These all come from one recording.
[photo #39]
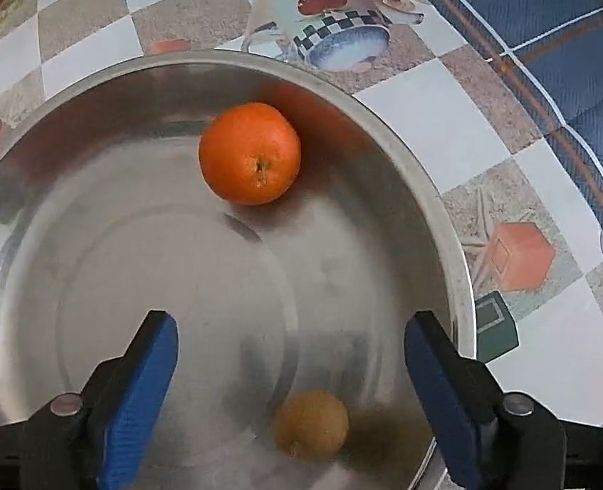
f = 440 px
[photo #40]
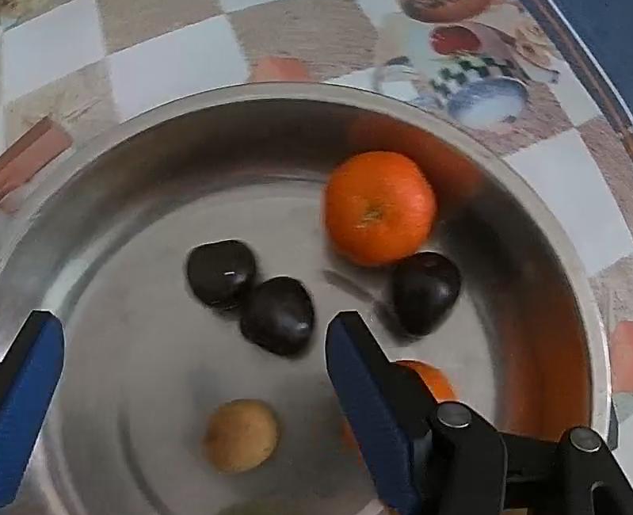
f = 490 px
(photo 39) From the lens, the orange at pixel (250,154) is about sixteen centimetres away.
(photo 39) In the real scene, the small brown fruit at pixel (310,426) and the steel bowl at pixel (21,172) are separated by seventeen centimetres, point to point.
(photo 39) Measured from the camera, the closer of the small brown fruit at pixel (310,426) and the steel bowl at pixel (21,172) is the small brown fruit.
